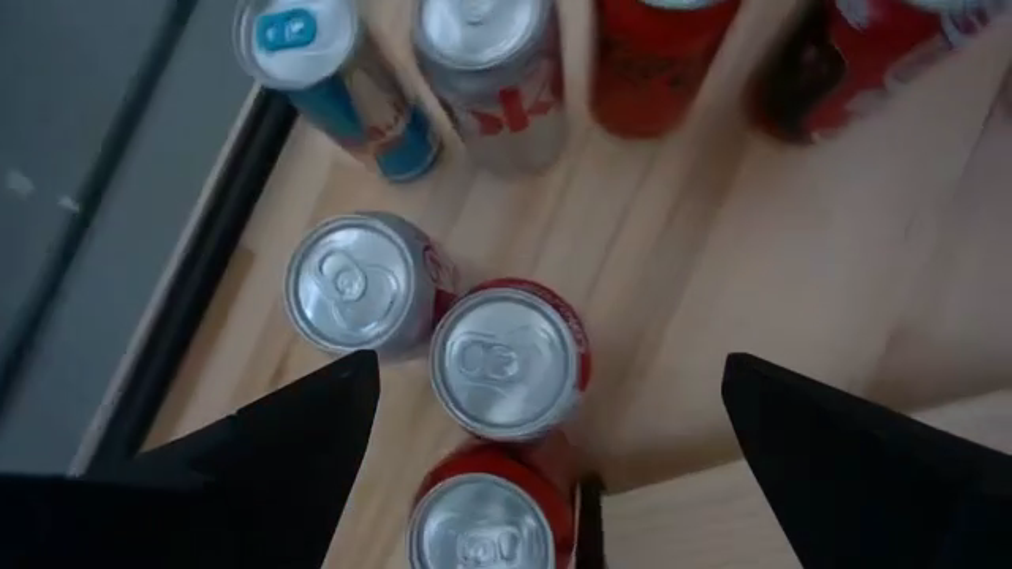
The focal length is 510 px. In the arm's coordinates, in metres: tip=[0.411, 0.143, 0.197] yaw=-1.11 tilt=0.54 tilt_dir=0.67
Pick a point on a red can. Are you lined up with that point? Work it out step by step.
Red can: at (509, 362)
Spot straight below the gripper: (565, 380)
Error right in the image ≈ -0.019 m
Error up in the image ≈ 0.006 m
Image right, in the arm's axes = (cos(yaw), sin(yaw)) = (cos(-1.11), sin(-1.11)) = (0.445, -0.896)
Image up, in the arm's axes = (-sin(yaw), cos(yaw)) = (0.896, 0.445)
Move = error right · image right + error up · image up = -0.019 · (0.445, -0.896) + 0.006 · (0.896, 0.445) = (-0.003, 0.020) m
Goal = tip + move = (0.411, 0.143) + (-0.003, 0.020) = (0.408, 0.163) m
Distance to move = √((-0.003)² + 0.020²) = 0.02022 m
Lined up (within 0.02 m)? 0.02022 ≥ 0.02, so no
